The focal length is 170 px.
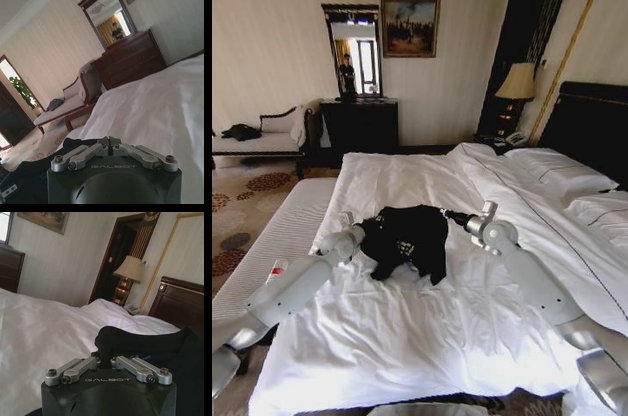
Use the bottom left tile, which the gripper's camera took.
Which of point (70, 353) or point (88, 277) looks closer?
point (70, 353)

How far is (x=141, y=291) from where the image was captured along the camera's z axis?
2543 mm

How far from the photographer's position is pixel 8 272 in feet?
7.89

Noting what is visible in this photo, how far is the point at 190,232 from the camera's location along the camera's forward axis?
81.03 inches

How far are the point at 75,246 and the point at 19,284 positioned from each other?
1278mm

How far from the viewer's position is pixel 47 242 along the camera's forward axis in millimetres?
2958

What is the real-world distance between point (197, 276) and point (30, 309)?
179.2 cm

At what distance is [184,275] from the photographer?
6.660ft

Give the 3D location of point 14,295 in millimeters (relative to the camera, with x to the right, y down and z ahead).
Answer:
(-631, -133, 1170)

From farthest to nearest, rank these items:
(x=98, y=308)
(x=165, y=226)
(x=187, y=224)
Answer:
(x=165, y=226)
(x=187, y=224)
(x=98, y=308)

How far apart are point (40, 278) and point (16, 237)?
30.27 inches

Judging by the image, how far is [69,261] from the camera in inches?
129.46

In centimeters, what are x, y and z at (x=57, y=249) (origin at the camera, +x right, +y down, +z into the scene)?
(-82.9, -120.8, 308.8)

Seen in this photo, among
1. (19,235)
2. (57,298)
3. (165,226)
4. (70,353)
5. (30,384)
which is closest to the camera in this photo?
(30,384)

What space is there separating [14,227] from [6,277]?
2.886ft

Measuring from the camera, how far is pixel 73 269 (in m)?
3.38

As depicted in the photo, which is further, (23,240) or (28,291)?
(28,291)

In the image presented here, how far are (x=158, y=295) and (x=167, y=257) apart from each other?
54.1 centimetres

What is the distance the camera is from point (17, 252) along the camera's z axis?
7.817 ft

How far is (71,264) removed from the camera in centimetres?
332.4

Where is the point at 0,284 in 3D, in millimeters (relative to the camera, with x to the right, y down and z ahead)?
(-1514, -446, 2407)

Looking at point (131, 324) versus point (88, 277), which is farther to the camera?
point (88, 277)

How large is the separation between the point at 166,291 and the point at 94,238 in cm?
198.4
